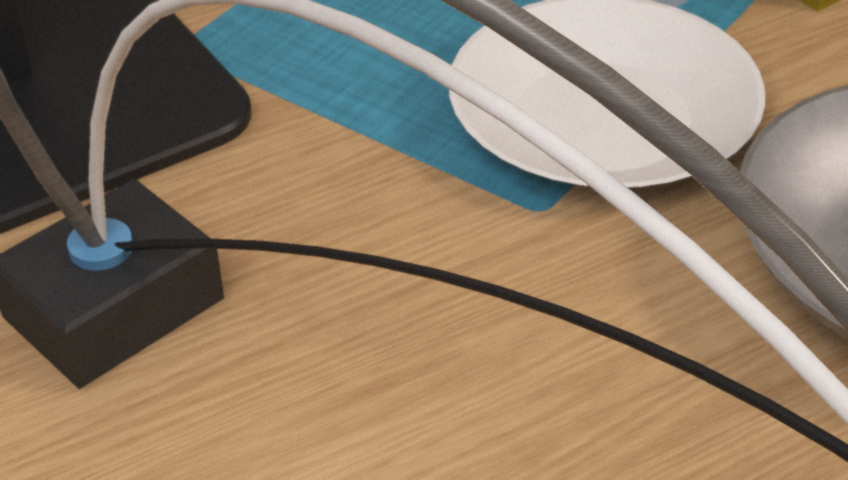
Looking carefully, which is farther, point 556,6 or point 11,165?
point 556,6

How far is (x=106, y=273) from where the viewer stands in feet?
2.042

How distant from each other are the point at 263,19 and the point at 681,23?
21.5cm

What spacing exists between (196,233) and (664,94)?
24.9 cm

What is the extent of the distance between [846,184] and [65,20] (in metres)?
0.396

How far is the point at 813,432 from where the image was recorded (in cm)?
40.6

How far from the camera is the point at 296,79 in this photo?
0.774m

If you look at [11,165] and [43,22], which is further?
[43,22]

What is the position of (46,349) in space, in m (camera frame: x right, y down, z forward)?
(-0.152, 0.044, 0.629)

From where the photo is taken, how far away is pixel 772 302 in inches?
25.83

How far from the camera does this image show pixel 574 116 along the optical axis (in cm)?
74.3

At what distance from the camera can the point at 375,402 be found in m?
0.618

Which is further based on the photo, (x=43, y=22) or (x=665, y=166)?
(x=43, y=22)

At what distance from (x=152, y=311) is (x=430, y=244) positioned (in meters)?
0.128

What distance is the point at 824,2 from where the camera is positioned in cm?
80.9

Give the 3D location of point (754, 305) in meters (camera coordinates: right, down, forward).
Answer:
(0.072, 0.014, 0.342)

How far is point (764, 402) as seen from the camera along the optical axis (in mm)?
419
